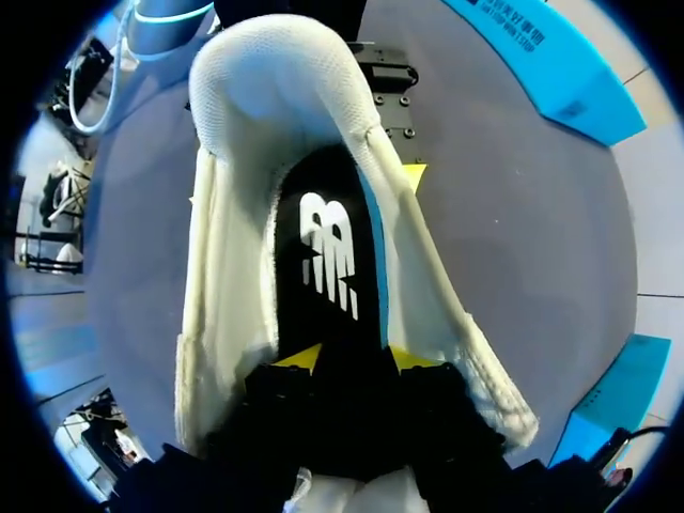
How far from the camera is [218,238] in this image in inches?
2.51

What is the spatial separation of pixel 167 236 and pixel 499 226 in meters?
0.27

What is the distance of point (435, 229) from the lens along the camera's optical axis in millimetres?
149

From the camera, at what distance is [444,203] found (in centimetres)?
15.0

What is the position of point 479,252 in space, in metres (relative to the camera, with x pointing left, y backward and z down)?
(-0.092, -0.151, -0.008)

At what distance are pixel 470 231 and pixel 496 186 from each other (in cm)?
5.2

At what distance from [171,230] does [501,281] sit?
0.891ft

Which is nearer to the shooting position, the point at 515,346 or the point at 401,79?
the point at 401,79

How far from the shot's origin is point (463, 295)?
0.15 m

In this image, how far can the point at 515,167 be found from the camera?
0.16 m

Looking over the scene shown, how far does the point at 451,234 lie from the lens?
150mm

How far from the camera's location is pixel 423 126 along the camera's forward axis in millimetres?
152

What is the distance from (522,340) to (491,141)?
0.18m

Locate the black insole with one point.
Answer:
[326, 258]

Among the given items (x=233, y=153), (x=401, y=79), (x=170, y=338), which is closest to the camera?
(x=233, y=153)

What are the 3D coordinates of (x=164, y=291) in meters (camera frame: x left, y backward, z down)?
(0.162, -0.136, 0.024)

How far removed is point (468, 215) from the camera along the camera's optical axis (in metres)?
0.15

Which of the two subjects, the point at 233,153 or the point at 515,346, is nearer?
the point at 233,153
